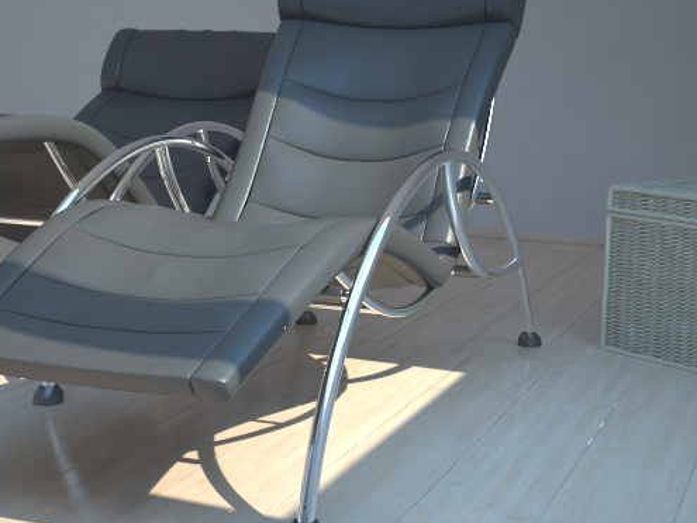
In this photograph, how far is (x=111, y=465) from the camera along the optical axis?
2.72 meters

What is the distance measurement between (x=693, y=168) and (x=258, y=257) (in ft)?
12.1

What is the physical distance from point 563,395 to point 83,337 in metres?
1.47

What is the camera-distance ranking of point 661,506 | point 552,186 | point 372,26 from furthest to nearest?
1. point 552,186
2. point 372,26
3. point 661,506

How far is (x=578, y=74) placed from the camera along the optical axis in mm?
5813

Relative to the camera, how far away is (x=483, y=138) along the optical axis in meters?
3.44

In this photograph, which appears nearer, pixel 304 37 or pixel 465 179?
pixel 465 179

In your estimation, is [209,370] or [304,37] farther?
[304,37]

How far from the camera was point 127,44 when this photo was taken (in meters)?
4.64

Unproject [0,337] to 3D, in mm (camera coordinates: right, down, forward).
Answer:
(-638, 140, 2332)

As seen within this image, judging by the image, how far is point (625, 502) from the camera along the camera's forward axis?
251 centimetres

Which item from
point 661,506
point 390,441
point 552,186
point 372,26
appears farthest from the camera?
point 552,186

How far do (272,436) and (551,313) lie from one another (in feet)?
5.50

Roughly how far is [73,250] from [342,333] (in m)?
0.60

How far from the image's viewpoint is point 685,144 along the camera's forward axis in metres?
5.67

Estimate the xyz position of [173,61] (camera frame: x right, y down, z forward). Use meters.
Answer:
(-0.63, -0.72, 4.55)

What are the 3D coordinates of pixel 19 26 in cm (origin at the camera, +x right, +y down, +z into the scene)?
(-179, -128, 693)

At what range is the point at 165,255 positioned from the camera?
2565 millimetres

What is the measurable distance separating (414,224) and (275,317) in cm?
102

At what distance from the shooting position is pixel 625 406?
320 cm

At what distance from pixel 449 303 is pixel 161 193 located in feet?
3.71

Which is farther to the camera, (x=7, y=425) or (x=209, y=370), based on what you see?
(x=7, y=425)

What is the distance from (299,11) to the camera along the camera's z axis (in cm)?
369
